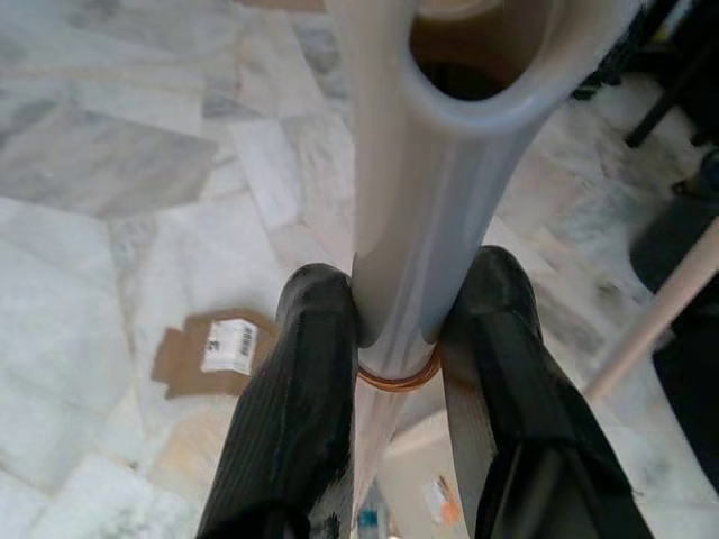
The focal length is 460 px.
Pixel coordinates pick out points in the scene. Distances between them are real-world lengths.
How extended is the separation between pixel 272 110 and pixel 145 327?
2.013 feet

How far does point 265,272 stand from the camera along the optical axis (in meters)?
0.873

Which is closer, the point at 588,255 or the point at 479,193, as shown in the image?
the point at 479,193

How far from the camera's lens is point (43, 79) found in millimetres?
1029

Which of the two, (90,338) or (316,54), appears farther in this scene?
(316,54)

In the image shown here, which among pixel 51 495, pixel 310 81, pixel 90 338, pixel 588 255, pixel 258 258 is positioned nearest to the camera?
pixel 51 495

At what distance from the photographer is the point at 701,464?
0.813m

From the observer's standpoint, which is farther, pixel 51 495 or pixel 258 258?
pixel 258 258

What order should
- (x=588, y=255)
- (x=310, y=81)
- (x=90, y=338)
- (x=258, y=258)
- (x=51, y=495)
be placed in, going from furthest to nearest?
(x=310, y=81) > (x=588, y=255) > (x=258, y=258) > (x=90, y=338) > (x=51, y=495)

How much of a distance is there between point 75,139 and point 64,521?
2.413 ft

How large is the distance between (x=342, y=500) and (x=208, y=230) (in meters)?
0.899

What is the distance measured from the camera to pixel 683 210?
2.951 ft

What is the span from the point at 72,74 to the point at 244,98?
393mm

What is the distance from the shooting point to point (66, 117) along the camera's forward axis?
982mm

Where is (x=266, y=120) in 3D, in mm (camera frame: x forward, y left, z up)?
(1090, 233, 360)

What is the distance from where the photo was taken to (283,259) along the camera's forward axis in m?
0.893

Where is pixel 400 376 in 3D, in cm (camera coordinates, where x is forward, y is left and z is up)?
(10.2, -0.8, -2.4)

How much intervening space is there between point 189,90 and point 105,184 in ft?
1.109

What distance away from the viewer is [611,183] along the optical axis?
1188 mm

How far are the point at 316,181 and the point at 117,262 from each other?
43.4 centimetres

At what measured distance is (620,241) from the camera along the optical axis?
107.2 cm

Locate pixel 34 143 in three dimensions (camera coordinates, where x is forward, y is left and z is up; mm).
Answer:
(934, 683, 264)

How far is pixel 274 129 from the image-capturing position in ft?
3.541
